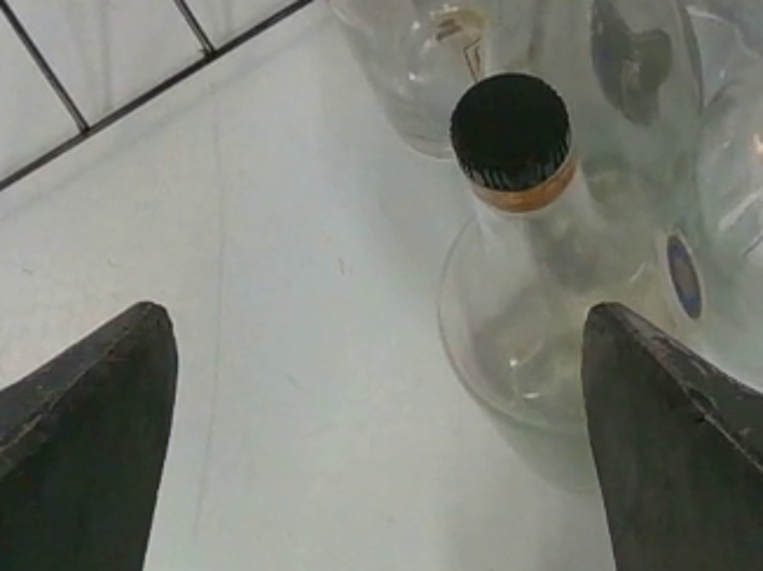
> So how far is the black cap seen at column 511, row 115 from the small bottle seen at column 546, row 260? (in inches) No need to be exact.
Taking depth into account, the black cap seen at column 511, row 115 and the small bottle seen at column 546, row 260 are 2 inches apart.
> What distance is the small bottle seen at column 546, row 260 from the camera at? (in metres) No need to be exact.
The camera sees the small bottle seen at column 546, row 260 at a depth of 0.28 metres.
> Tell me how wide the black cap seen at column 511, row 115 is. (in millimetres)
A grasp on the black cap seen at column 511, row 115 requires a jaw opening of about 28 millimetres.
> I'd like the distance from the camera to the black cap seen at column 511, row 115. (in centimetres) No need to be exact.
The estimated depth of the black cap seen at column 511, row 115 from the camera is 24 centimetres.
